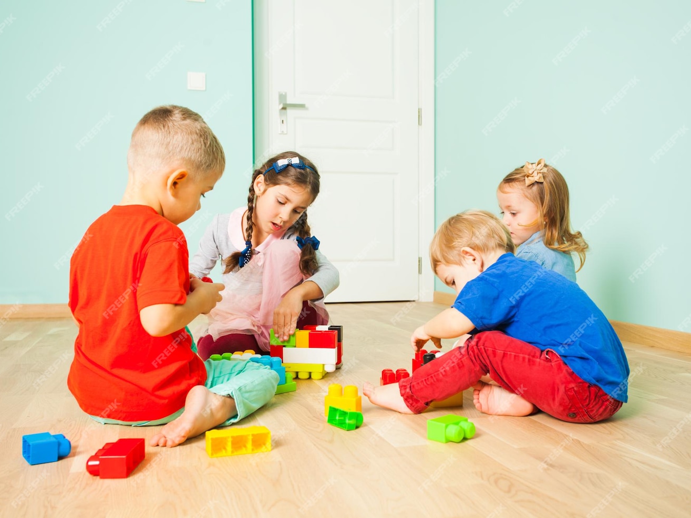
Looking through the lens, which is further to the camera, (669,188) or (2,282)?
(2,282)

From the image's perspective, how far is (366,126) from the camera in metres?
3.80

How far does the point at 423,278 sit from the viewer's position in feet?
13.0

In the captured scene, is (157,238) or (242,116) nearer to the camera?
(157,238)

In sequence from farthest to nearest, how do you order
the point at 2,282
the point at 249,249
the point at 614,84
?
the point at 2,282
the point at 614,84
the point at 249,249

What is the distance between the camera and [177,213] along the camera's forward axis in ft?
4.08

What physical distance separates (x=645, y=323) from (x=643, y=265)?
0.22m

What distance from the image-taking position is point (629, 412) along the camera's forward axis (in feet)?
4.51

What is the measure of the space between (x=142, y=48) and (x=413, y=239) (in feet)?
6.40

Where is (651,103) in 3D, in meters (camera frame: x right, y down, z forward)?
(1.13, -0.57, 2.23)

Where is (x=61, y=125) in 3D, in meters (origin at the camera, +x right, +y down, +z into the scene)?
(-1.54, -0.73, 3.36)

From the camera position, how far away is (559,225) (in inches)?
80.0

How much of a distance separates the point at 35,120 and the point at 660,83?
119 inches

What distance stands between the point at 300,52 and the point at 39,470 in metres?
3.09

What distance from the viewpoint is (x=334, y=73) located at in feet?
12.2

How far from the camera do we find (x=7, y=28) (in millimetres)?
3275

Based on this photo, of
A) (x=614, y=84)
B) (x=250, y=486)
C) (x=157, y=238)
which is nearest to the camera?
(x=250, y=486)

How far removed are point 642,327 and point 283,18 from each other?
2622 mm

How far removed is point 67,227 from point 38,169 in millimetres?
341

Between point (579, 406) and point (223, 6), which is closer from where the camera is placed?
point (579, 406)

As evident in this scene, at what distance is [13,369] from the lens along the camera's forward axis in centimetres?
189

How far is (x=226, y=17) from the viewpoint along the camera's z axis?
3.48m

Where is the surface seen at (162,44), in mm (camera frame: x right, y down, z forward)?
(-1017, -1195, 3428)
